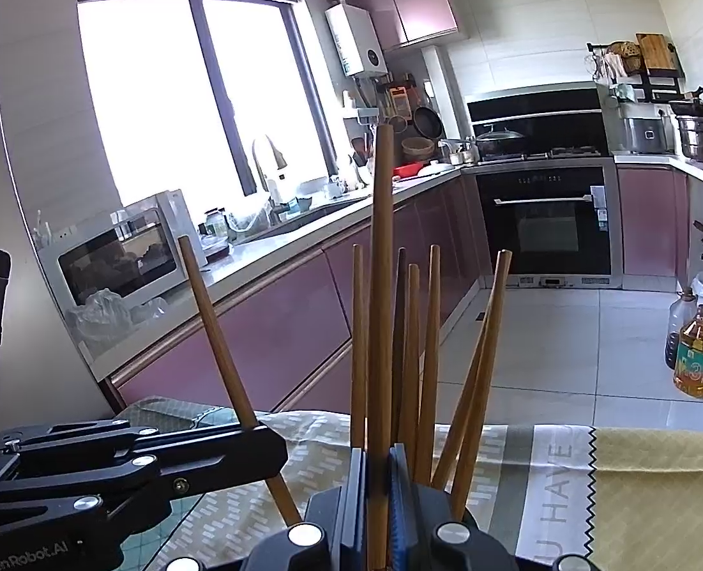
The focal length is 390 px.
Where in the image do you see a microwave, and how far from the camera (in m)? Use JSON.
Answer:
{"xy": [122, 260], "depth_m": 0.824}

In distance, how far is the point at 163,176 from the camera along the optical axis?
144.4 cm

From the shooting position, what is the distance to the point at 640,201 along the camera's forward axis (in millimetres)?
1670

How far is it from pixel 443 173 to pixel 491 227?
47.5 centimetres

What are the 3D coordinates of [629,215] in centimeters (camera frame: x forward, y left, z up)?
(173.5, -148.9, 46.3)

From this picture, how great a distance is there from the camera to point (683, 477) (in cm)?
18.1

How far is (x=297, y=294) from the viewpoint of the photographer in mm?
1079

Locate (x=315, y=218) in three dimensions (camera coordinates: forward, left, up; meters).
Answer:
(1.674, 0.153, 0.290)

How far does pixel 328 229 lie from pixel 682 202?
1.773 metres

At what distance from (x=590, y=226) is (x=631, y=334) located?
0.685 meters

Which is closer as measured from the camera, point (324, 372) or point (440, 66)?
point (324, 372)

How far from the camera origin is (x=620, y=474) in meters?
0.210

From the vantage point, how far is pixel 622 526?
174 millimetres

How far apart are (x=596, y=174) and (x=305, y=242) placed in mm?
1647

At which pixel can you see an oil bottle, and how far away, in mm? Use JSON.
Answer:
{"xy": [697, 356], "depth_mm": 980}

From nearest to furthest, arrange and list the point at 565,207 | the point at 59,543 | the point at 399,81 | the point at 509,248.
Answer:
the point at 59,543 < the point at 565,207 < the point at 509,248 < the point at 399,81

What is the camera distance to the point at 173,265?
916mm

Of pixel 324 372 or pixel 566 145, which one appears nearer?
pixel 324 372

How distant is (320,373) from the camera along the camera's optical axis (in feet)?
3.664
